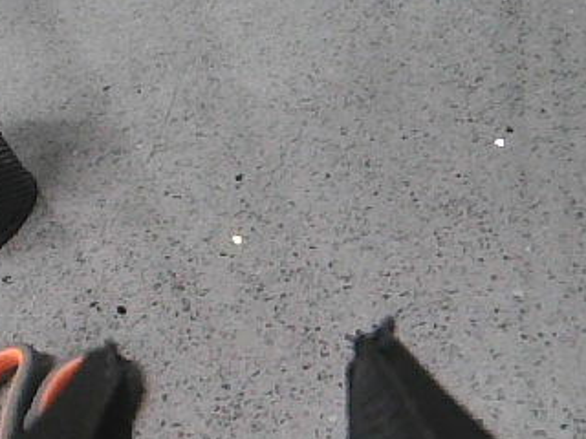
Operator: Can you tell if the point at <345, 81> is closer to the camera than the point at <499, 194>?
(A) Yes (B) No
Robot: (B)
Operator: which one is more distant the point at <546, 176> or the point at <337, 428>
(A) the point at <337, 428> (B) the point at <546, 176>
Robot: (B)
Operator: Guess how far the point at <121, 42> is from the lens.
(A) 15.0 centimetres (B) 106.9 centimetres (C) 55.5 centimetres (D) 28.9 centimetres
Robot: (C)
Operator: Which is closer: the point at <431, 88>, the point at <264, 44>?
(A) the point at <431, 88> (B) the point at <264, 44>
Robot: (A)
